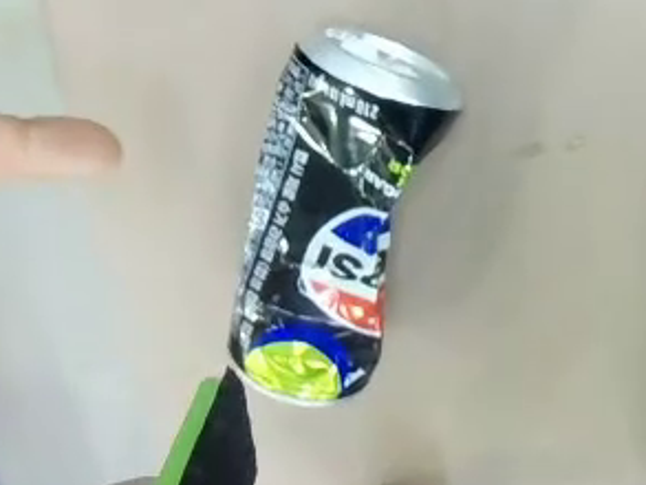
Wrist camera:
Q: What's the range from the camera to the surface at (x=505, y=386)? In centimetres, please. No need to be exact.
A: About 29 centimetres.
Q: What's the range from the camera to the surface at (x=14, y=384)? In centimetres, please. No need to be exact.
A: About 163 centimetres.
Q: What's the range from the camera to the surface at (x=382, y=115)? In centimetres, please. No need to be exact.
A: About 21 centimetres.
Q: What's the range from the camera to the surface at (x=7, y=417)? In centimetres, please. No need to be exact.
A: About 168 centimetres.
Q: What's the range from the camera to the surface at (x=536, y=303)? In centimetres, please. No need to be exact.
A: About 27 centimetres.
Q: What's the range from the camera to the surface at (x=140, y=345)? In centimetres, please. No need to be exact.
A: About 33 centimetres.
